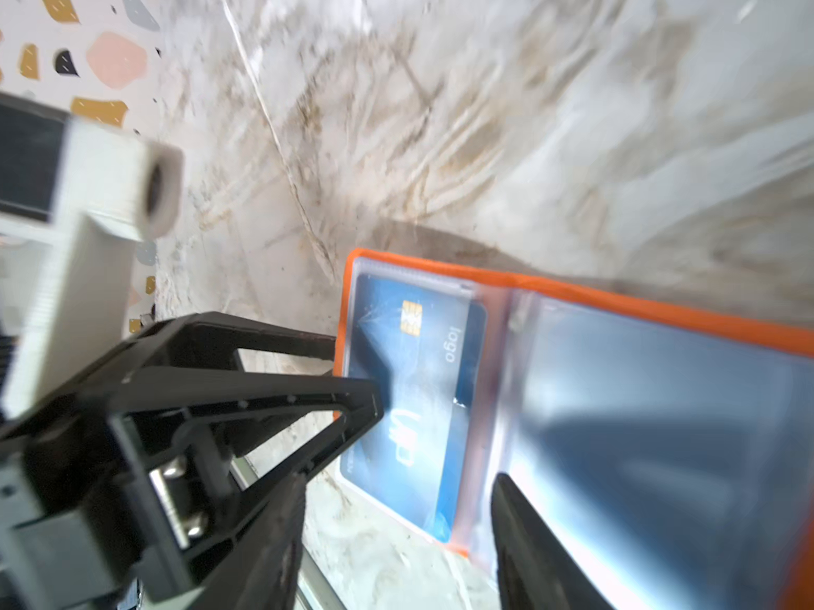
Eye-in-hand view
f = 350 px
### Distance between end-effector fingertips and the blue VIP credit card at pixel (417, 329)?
around 52 millimeters

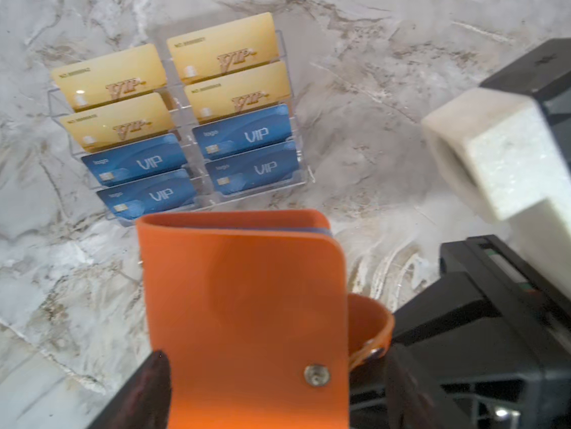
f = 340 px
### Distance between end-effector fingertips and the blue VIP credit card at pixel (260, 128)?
around 231 millimeters

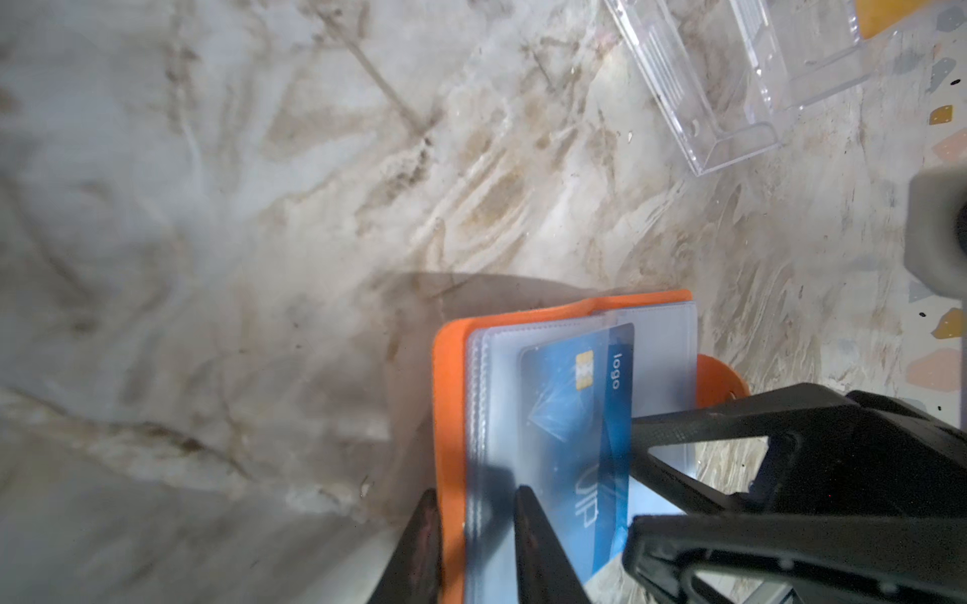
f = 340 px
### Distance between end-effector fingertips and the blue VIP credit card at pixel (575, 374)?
around 48 millimeters

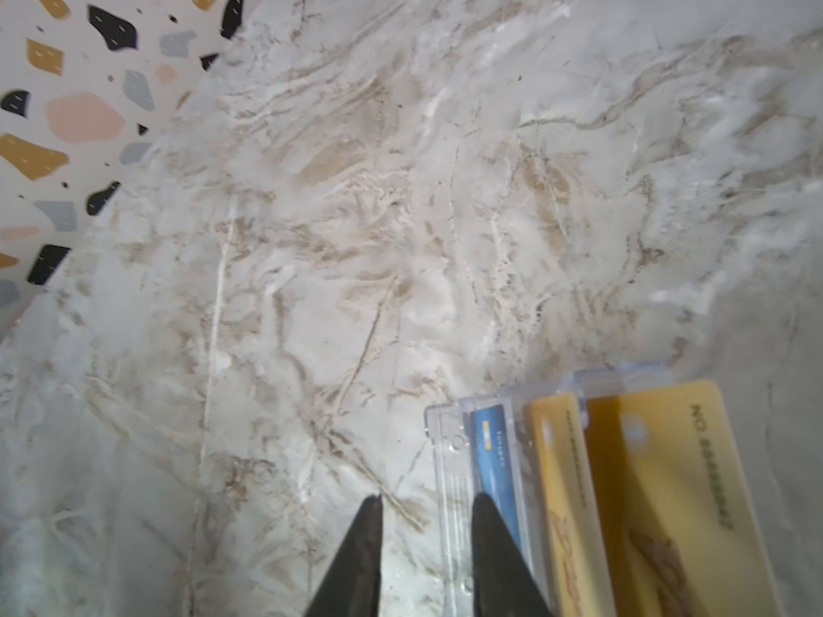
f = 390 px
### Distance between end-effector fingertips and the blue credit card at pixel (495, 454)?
around 67 millimeters

